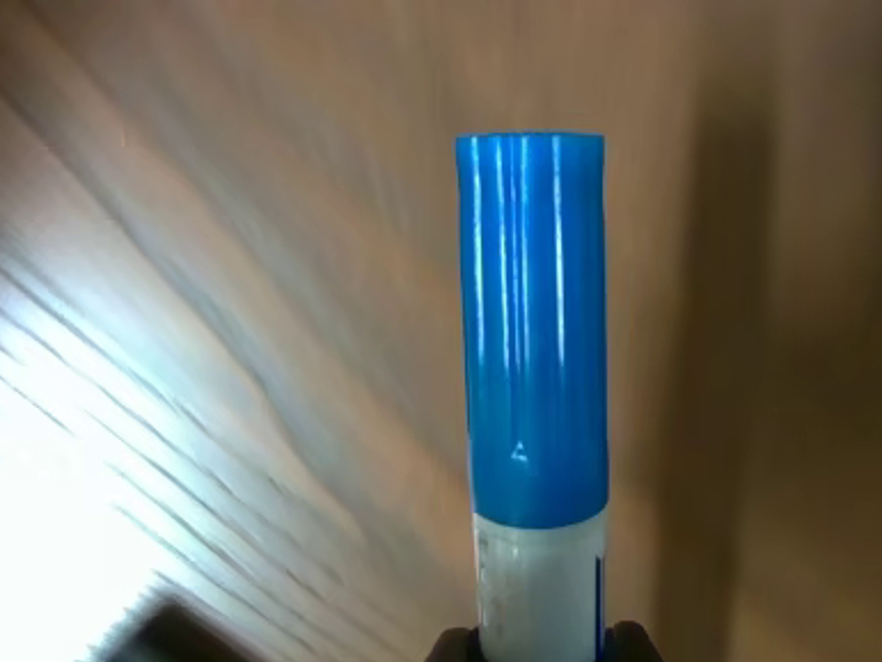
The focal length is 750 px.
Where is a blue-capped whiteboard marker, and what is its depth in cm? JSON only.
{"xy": [532, 248], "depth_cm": 6.9}
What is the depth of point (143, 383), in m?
0.14
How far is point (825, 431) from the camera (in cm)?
16.5
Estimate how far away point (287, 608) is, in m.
0.16
